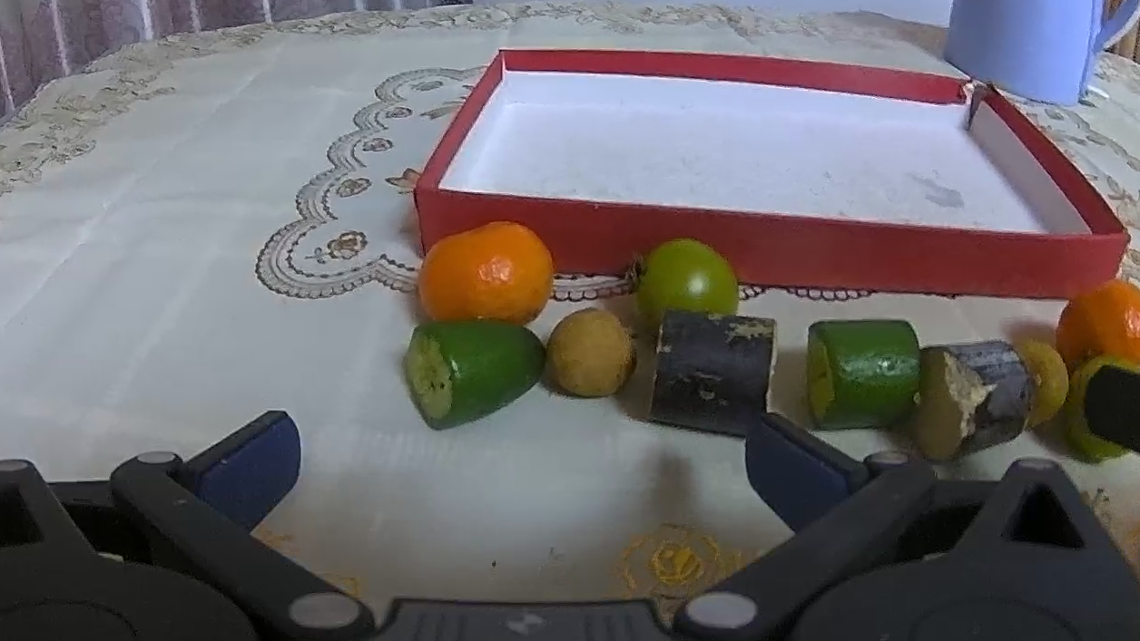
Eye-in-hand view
[INFO] the small yellow fruit at (x=590, y=347) width estimate (centimeters): 2.6
[INFO] the blue electric kettle z distance from camera (centimeters): 43.9
